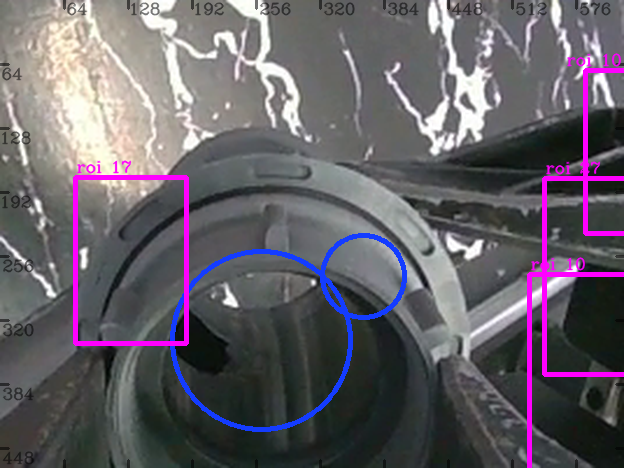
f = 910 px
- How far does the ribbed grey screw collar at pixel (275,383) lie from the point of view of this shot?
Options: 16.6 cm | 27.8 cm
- 16.6 cm
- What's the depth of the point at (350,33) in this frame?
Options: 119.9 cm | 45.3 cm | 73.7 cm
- 45.3 cm
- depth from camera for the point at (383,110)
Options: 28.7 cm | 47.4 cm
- 47.4 cm
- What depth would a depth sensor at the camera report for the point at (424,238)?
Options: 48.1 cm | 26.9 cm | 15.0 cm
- 15.0 cm
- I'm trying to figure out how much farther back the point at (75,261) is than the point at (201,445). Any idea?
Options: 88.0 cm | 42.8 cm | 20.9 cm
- 20.9 cm
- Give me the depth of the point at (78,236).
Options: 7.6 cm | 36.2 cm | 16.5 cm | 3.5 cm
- 36.2 cm
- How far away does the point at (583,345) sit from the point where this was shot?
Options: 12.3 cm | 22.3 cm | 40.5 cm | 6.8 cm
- 22.3 cm
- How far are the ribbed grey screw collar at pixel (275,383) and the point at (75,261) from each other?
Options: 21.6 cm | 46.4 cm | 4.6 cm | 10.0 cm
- 21.6 cm
